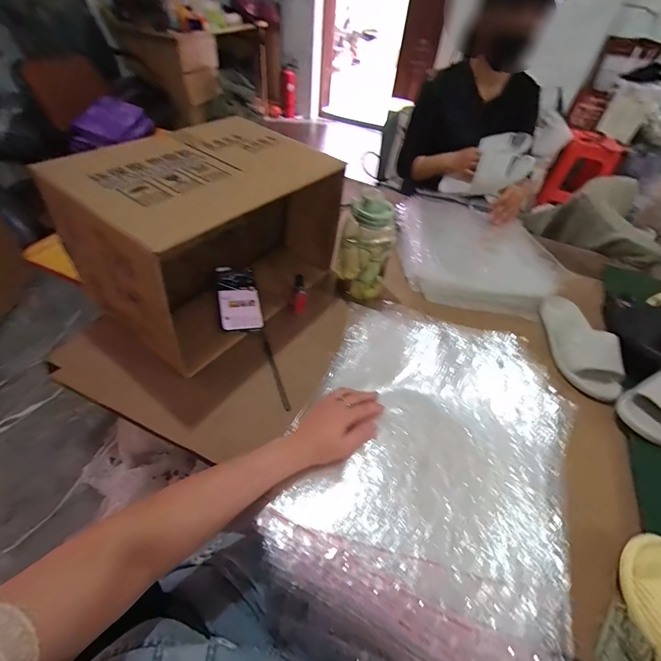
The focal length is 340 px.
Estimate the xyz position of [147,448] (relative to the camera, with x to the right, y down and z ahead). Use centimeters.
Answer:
(-56.4, 36.5, 105.7)

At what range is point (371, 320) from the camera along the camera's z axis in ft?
2.034

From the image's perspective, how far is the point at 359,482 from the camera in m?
0.453

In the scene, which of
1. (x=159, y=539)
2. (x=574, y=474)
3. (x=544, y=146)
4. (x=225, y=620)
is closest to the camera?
(x=159, y=539)

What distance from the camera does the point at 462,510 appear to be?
1.435ft

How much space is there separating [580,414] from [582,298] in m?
0.321

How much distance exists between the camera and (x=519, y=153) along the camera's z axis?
3.202ft

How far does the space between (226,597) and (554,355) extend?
68.8cm

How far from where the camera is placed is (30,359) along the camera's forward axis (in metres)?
1.404

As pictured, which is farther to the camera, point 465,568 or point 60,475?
point 60,475

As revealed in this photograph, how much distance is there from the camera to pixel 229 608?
43.7 centimetres

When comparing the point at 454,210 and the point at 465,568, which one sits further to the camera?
the point at 454,210

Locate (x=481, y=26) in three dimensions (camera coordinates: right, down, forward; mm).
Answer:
(430, -868, 977)

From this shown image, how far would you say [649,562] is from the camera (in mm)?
418

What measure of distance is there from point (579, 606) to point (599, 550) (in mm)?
85

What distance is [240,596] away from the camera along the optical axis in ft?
1.500

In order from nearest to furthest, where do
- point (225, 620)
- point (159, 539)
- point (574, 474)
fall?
point (159, 539) < point (225, 620) < point (574, 474)

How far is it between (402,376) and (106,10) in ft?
8.297

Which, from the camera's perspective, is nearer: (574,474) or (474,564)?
(474,564)

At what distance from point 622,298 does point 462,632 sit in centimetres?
76.5

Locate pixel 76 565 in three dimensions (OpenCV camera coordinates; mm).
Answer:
(-212, 195, 285)

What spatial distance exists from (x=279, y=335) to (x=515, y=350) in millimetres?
417

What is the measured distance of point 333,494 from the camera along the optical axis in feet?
1.462
